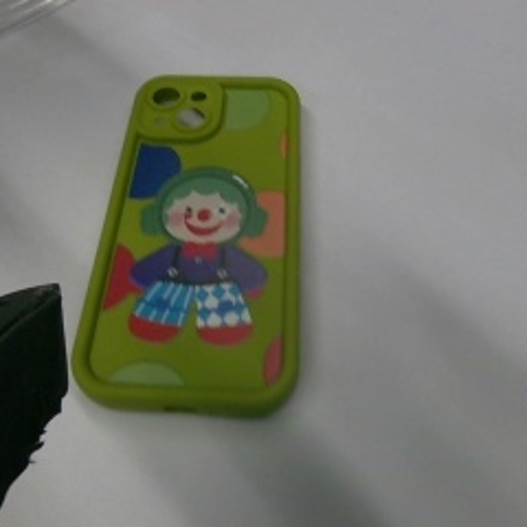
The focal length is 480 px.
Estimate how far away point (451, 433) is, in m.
0.15
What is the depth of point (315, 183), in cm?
20.6
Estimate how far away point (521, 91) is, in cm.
23.2
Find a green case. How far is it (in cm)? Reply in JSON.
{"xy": [187, 348], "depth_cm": 15.9}
